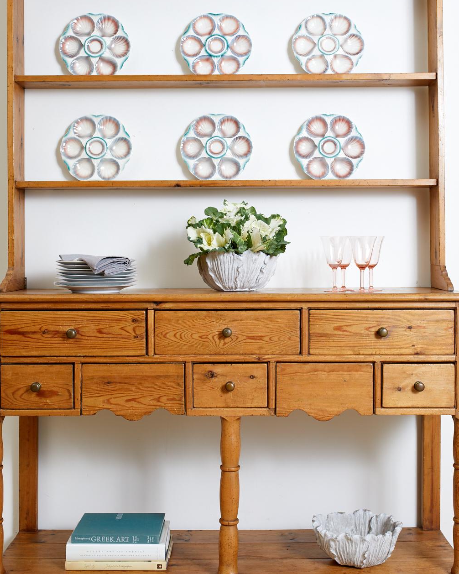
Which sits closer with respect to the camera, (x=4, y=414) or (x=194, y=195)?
(x=4, y=414)

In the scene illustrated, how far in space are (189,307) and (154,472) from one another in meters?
0.83

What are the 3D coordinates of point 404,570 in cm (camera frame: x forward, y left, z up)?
(204, -56, -90)

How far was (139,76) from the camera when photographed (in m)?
2.18

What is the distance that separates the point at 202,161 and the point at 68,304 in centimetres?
77

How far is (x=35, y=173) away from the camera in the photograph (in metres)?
2.37

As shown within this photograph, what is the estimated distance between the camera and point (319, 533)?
2.06 metres

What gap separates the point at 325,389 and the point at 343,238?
1.70 feet

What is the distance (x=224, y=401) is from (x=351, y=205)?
36.2 inches

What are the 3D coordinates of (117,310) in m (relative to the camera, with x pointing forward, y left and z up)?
(1.95, 0.35, -0.07)

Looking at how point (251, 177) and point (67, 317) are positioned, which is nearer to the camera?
point (67, 317)

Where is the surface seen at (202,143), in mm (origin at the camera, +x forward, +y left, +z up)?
(2347, 101, 544)

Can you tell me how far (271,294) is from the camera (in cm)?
192

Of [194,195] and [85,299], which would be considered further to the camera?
[194,195]

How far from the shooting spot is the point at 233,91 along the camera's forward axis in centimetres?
235

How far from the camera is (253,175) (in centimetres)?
237

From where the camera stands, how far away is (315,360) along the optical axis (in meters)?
1.94

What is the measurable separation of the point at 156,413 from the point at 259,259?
2.60ft

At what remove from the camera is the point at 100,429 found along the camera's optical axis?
242cm

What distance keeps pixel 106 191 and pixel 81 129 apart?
251mm

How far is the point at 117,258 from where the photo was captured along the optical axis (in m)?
2.06
